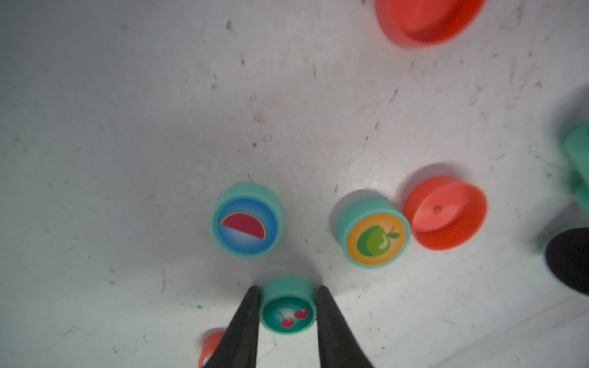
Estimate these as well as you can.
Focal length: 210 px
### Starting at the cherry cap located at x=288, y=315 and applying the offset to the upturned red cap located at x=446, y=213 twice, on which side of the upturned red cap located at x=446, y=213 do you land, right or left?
right

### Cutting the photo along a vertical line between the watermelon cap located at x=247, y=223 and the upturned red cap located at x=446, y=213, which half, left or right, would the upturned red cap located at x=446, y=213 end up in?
right

